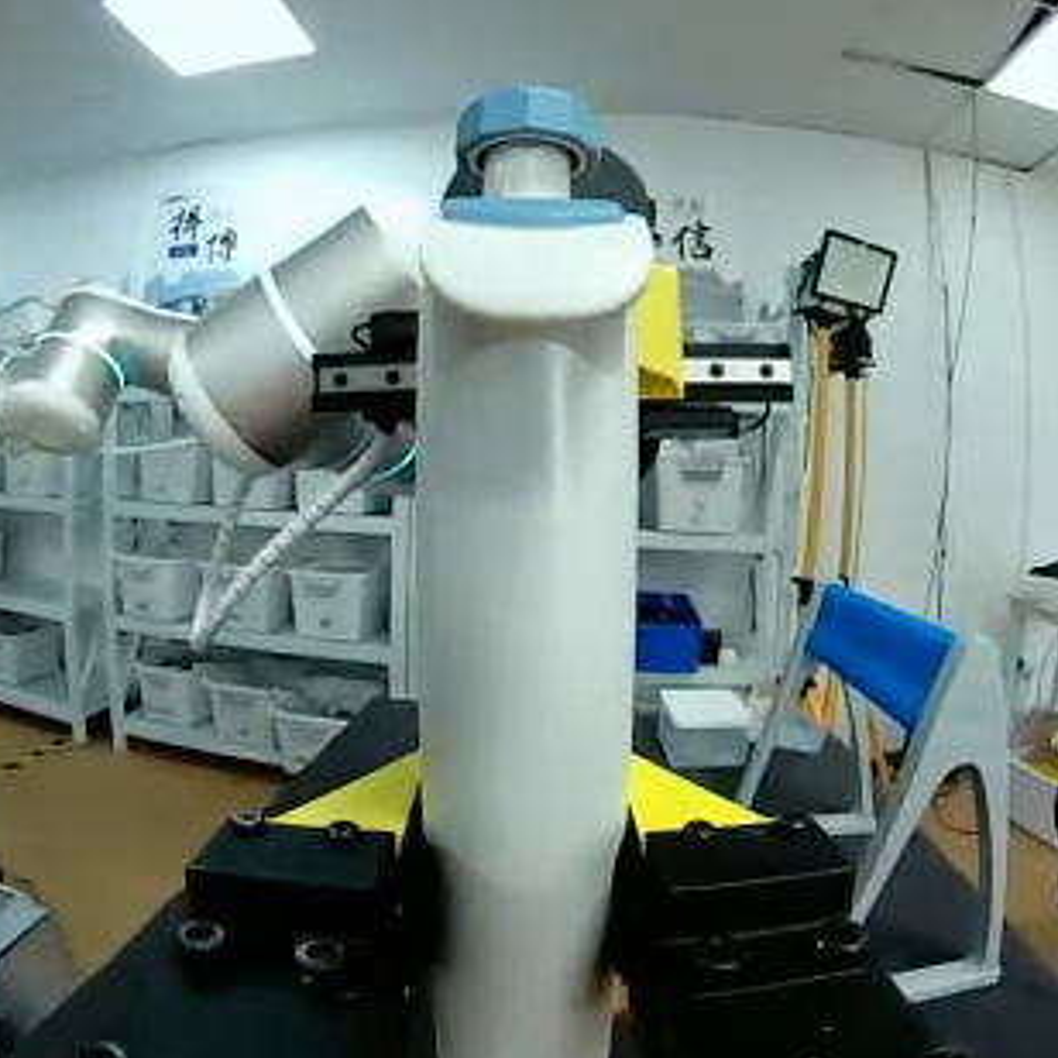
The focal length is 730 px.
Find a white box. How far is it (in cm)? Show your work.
Location: (341, 602)
Edges: (293, 604), (383, 604)
Size in the image = 383 - 293 = 90 px
Real size: about 30.5 cm
Depth = focal length * real size / size in the image = 730 * 30.5 / 90 = 247.4 cm
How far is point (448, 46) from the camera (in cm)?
223.3
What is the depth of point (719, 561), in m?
2.662
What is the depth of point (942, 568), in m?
2.561
